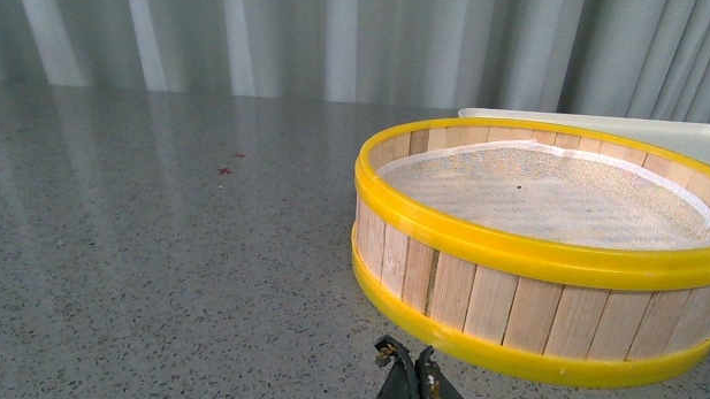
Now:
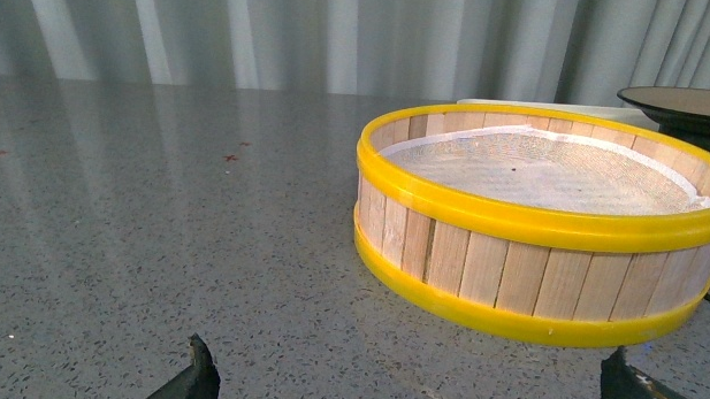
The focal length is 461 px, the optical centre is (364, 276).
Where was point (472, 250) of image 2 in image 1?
[478, 284]
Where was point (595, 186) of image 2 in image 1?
[604, 206]
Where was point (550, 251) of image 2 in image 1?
[564, 288]
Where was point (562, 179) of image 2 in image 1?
[569, 198]
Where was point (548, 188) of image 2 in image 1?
[555, 207]
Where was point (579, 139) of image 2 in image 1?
[587, 155]
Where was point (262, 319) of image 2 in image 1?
[252, 354]
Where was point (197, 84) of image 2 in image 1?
[193, 91]
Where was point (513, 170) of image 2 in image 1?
[519, 188]
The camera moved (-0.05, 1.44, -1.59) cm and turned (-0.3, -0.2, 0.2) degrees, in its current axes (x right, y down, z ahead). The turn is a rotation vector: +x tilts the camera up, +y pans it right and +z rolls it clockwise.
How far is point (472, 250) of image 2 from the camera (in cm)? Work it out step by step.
Match in image 1: (478, 284)
Lens distortion: small
Without the rotation = (478, 284) rotated by (0.3, 0.2, -0.2) degrees = (480, 281)
Shift in y = 281 - 250 = 31 px
Pixels from centre = 281 - 276 = 5 px
Depth = (focal length × move down - pixels from centre × move ahead) / shift = (461 × 1.44 - 5 × (-1.59)) / 31 = (663.84 - (-7.95)) / 31 = 671.79 / 31 = 21.7 cm
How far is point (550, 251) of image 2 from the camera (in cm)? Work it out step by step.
Match in image 1: (564, 288)
Lens distortion: small
Without the rotation = (564, 288) rotated by (0.3, 0.2, -0.2) degrees = (566, 285)
Shift in y = 285 - 251 = 34 px
Pixels from centre = 285 - 276 = 9 px
Depth = (focal length × move down - pixels from centre × move ahead) / shift = (461 × 1.44 - 9 × (-1.59)) / 34 = (663.84 - (-14.31)) / 34 = 678.15 / 34 = 19.9 cm
